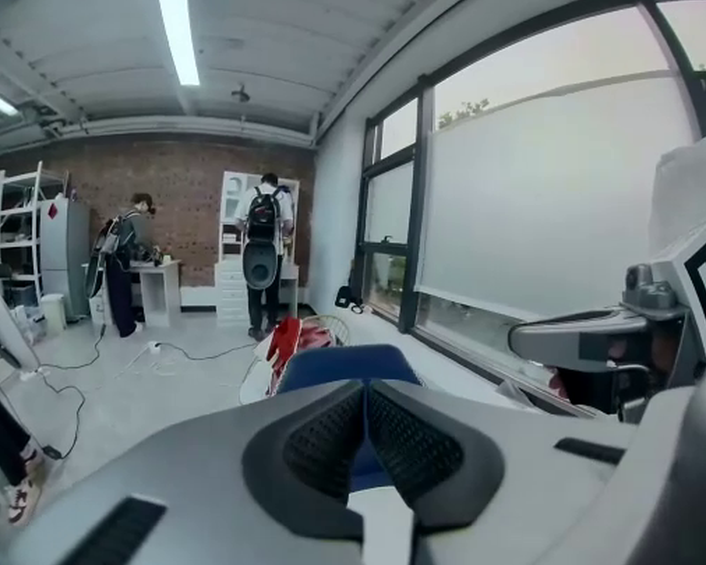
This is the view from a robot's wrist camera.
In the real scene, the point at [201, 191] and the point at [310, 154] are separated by six feet, point to point.
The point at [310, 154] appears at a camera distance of ten feet.
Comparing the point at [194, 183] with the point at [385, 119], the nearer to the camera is the point at [385, 119].
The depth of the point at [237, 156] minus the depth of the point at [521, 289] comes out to five feet.
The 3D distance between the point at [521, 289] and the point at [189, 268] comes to twelve feet.
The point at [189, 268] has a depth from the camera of nine feet.
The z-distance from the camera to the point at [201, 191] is eight feet.
